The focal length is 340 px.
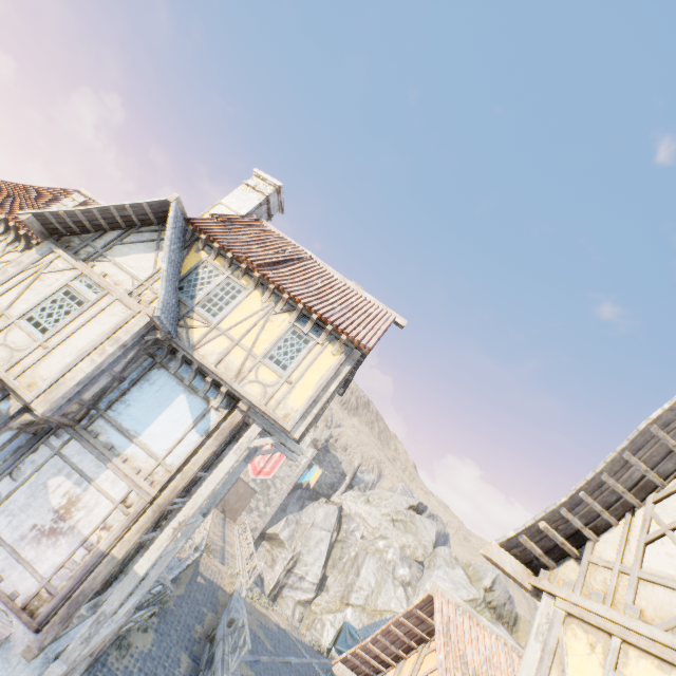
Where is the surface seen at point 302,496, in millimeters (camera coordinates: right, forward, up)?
(-4521, 43188, -20312)

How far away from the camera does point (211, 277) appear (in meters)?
9.91

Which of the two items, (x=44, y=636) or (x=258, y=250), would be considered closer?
(x=44, y=636)

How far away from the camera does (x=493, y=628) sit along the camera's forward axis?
7.95 meters

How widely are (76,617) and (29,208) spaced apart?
12.1 meters

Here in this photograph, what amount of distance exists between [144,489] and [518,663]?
375 inches

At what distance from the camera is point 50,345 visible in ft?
26.2

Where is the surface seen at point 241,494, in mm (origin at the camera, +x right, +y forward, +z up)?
(-11223, 39250, -18214)

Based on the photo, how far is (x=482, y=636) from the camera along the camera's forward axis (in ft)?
25.1

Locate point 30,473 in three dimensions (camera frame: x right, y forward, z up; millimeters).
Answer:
(-7081, 7773, -3122)

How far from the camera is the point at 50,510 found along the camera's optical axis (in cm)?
759

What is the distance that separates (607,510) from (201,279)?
10205 millimetres

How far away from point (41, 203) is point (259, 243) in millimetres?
8052

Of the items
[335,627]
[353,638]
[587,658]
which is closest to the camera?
[587,658]

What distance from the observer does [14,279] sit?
8.69 meters

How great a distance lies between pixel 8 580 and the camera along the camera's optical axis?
702 cm

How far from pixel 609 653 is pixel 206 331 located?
370 inches

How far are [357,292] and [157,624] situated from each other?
1631 cm

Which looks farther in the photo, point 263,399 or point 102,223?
point 102,223

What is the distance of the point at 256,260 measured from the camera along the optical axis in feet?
32.8

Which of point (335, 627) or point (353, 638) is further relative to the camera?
point (335, 627)

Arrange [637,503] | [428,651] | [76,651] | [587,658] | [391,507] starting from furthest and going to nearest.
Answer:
[391,507] → [428,651] → [76,651] → [637,503] → [587,658]

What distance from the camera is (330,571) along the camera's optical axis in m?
37.2
